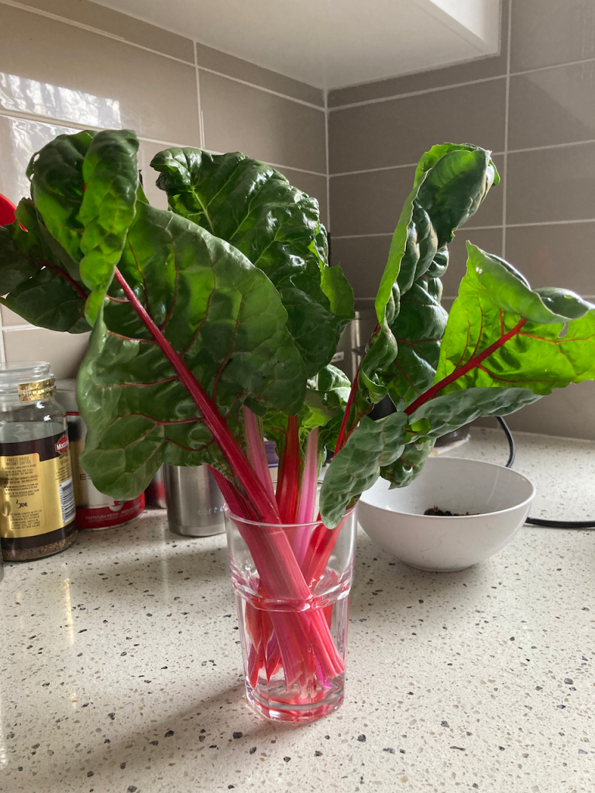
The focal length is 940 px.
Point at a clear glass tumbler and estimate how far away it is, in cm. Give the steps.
Position in the image: (292, 612)
Endpoints: (289, 525), (298, 720)
Size in the image = sqrt((298 - 289)**2 + (720 - 525)**2) = 195 px
Actual size ~ 14.0 cm
Distance = focal length * actual size / size in the image = 940 * 14.0 / 195 = 67.5 cm
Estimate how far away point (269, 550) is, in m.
0.648
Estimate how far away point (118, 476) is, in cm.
62.4
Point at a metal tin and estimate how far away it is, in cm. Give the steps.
Position in the image: (85, 488)
Endpoints: (58, 382), (110, 527)
Size in the image = sqrt((110 - 58)**2 + (527 - 382)**2) = 154 px
Actual size ~ 16.3 cm
Distance = focal length * actual size / size in the image = 940 * 16.3 / 154 = 99.5 cm
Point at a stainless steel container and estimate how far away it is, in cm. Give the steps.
Position in the image: (193, 501)
Endpoints: (177, 465), (208, 536)
Size in the image = sqrt((208 - 177)**2 + (536 - 465)**2) = 77 px
Actual size ~ 7.9 cm
Distance = focal length * actual size / size in the image = 940 * 7.9 / 77 = 96.4 cm
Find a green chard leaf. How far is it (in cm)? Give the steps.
Position in the image: (420, 276)
Endpoints: (396, 482), (460, 145)
Size in the image = sqrt((460 - 396)**2 + (482 - 145)**2) = 343 px
Actual size ~ 22.7 cm
Distance = focal length * actual size / size in the image = 940 * 22.7 / 343 = 62.2 cm
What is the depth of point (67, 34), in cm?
104.6
